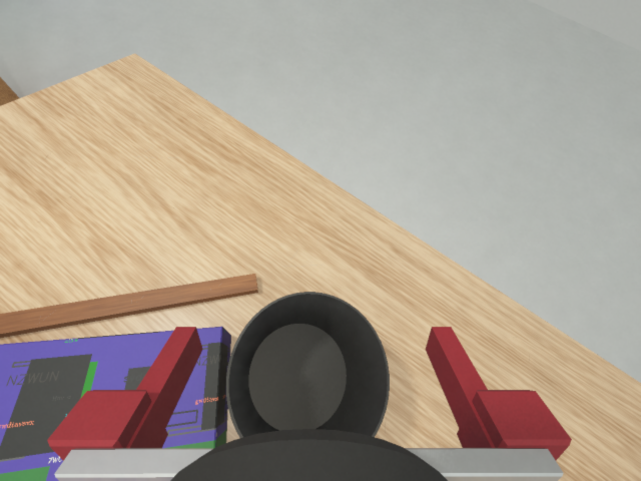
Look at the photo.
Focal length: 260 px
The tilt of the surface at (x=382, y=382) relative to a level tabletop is 89°.
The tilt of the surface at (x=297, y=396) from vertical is 90°.
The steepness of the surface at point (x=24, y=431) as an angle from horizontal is 0°.
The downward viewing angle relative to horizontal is 61°.
